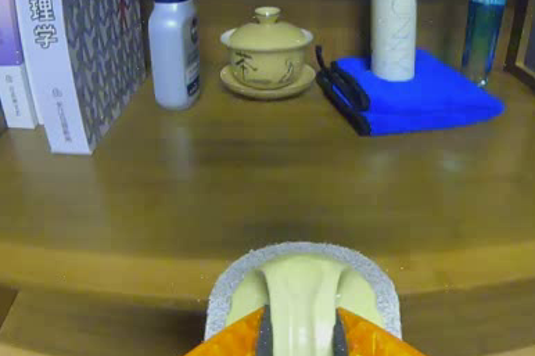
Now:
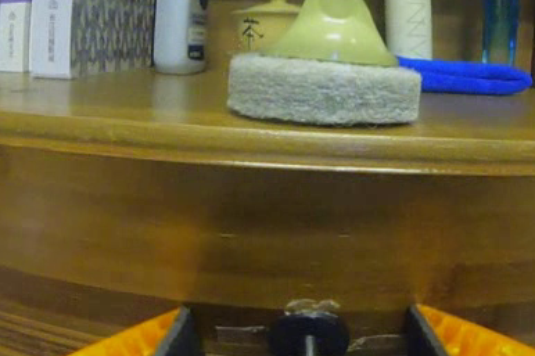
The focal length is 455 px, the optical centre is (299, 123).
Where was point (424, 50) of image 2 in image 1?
[408, 63]
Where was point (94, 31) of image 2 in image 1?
[98, 94]
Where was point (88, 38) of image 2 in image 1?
[94, 105]
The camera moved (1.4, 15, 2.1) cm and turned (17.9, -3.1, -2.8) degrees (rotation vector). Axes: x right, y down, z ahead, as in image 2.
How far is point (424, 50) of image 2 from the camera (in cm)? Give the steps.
Same point in image 1: (408, 63)
Lens distortion: too large to triangulate
Estimated depth ≈ 40.1 cm
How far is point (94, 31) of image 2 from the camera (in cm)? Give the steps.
Same point in image 1: (98, 94)
Lens distortion: too large to triangulate
Estimated depth ≈ 31.1 cm
